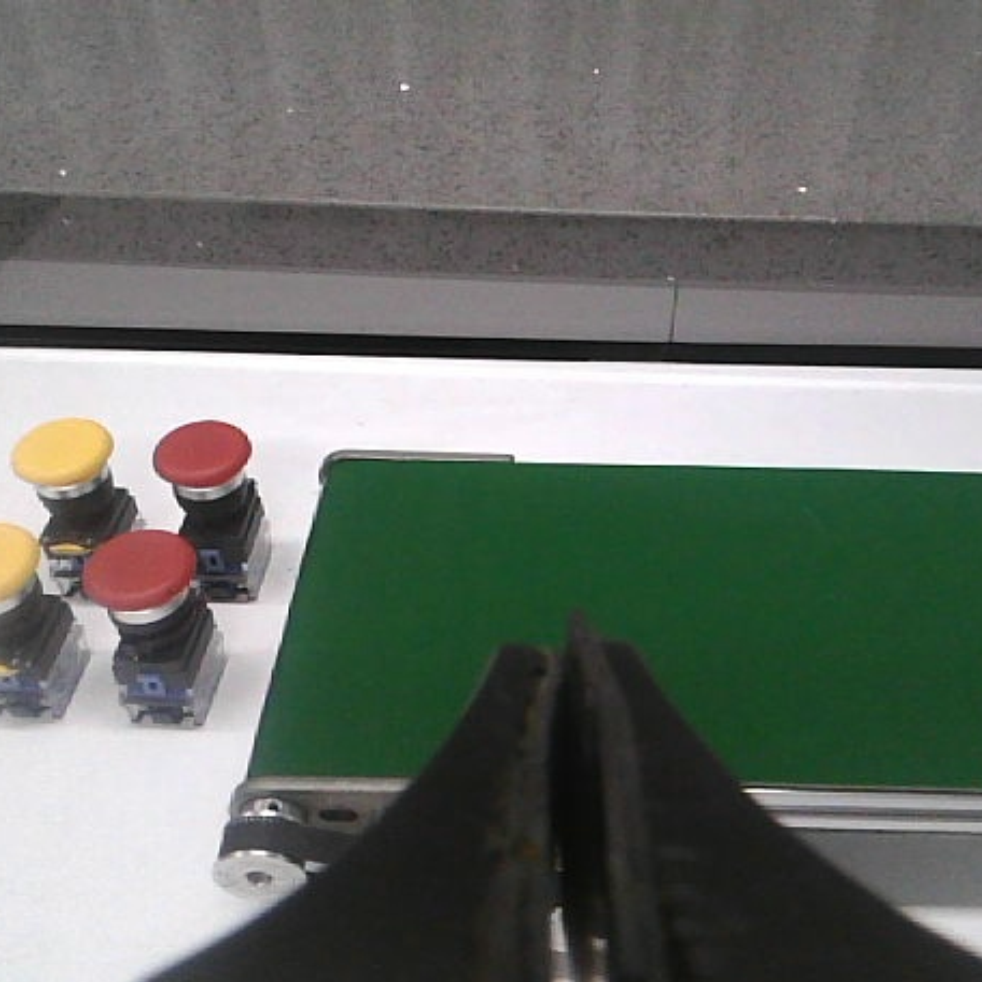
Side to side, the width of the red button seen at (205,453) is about 38 mm.
